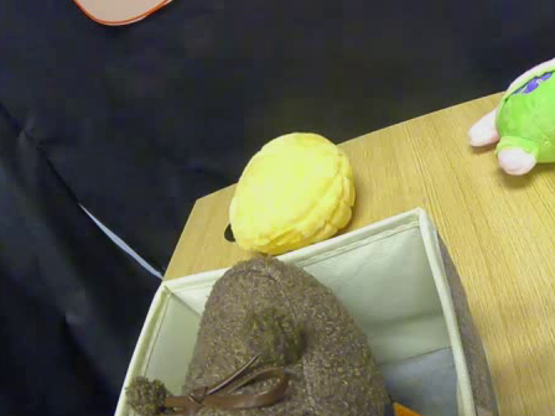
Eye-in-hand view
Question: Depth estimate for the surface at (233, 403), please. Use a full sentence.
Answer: From where the picture was taken, the surface at (233, 403) is about 11.9 cm away.

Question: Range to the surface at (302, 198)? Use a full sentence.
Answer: From where the picture was taken, the surface at (302, 198) is about 43.7 cm away.

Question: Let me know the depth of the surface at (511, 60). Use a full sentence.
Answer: From the lens, the surface at (511, 60) is about 56.8 cm away.

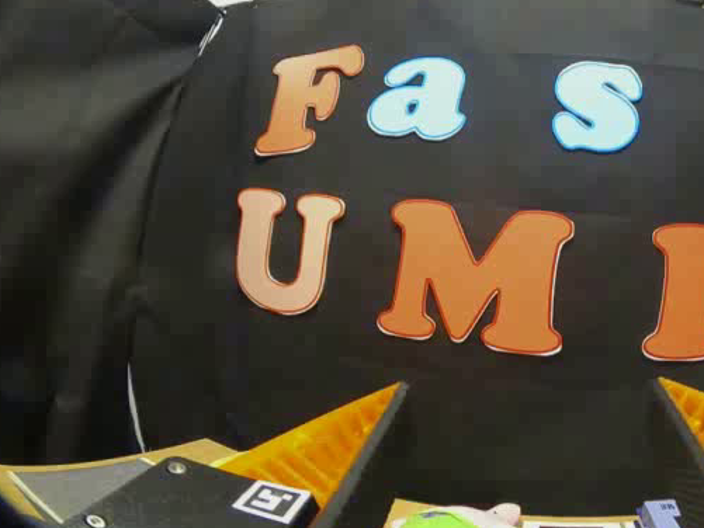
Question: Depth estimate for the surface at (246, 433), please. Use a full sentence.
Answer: From where the picture was taken, the surface at (246, 433) is about 105.2 cm away.

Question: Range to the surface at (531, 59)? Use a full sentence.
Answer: From where the picture was taken, the surface at (531, 59) is about 88.3 cm away.

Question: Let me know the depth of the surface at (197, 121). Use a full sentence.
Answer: From the lens, the surface at (197, 121) is about 124.8 cm away.

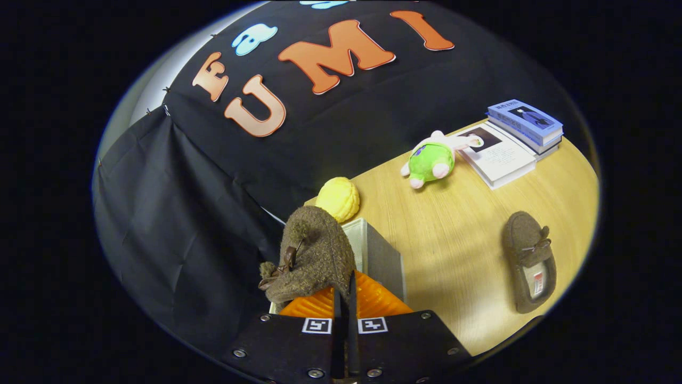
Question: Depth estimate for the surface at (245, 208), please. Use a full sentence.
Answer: From where the picture was taken, the surface at (245, 208) is about 89.0 cm away.

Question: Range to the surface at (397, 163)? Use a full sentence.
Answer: From where the picture was taken, the surface at (397, 163) is about 60.5 cm away.

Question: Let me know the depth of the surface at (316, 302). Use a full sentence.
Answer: From the lens, the surface at (316, 302) is about 9.1 cm away.

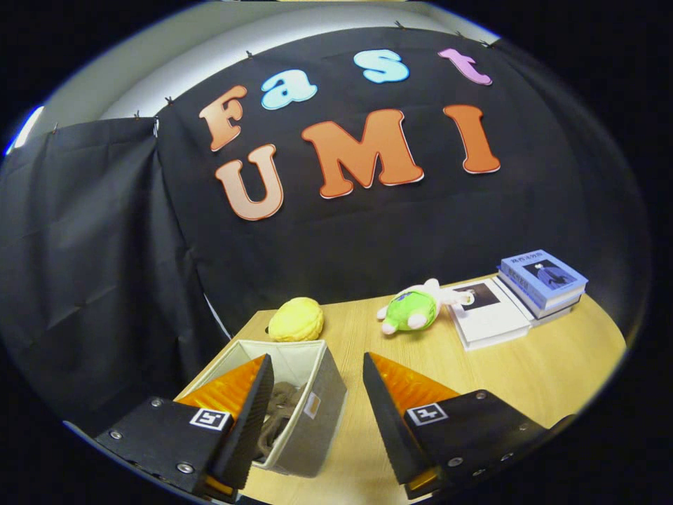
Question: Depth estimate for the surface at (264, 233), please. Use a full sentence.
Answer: From where the picture was taken, the surface at (264, 233) is about 89.5 cm away.

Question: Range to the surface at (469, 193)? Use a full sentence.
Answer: From where the picture was taken, the surface at (469, 193) is about 67.7 cm away.

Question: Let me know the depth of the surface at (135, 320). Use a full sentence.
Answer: From the lens, the surface at (135, 320) is about 61.7 cm away.

